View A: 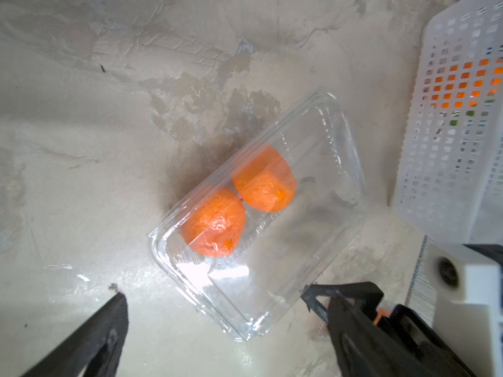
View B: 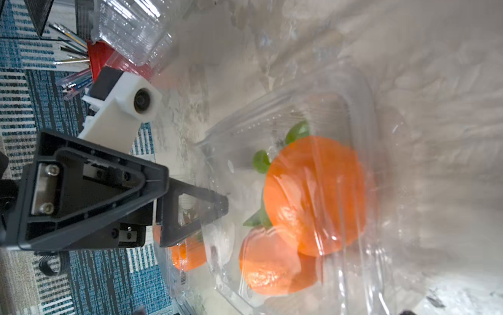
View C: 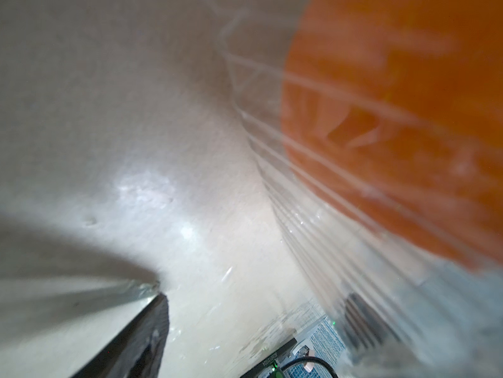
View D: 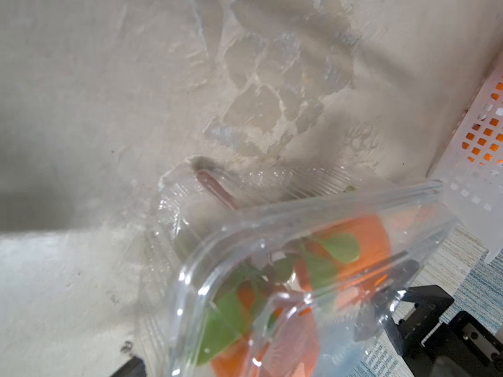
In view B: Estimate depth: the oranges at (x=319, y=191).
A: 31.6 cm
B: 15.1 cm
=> B: 15.1 cm
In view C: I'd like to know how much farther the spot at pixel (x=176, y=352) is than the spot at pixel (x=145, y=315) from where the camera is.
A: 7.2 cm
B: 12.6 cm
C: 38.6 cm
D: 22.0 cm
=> A: 7.2 cm
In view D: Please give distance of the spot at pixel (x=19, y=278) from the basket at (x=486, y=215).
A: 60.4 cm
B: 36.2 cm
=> B: 36.2 cm
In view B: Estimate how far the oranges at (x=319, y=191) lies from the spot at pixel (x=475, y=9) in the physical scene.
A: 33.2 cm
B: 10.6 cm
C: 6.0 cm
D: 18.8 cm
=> B: 10.6 cm
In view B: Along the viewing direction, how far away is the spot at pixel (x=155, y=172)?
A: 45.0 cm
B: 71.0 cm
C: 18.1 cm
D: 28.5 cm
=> C: 18.1 cm
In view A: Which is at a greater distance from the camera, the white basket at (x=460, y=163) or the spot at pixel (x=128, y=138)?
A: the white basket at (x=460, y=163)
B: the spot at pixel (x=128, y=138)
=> A: the white basket at (x=460, y=163)
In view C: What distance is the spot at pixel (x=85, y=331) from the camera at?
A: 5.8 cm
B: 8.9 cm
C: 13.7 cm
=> B: 8.9 cm
